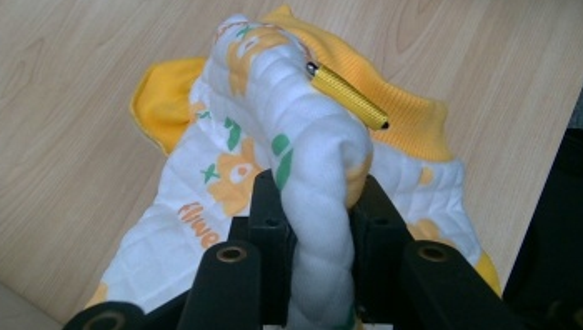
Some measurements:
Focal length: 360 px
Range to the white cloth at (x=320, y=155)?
3.1 inches.
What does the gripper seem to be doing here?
Gripping a piece of fabric
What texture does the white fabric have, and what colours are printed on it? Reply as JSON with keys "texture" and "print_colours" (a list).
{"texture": "quilted", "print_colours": ["orange", "green"]}
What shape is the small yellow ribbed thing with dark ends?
A thin cylinder
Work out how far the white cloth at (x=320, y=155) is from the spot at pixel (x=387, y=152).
1.9 inches.
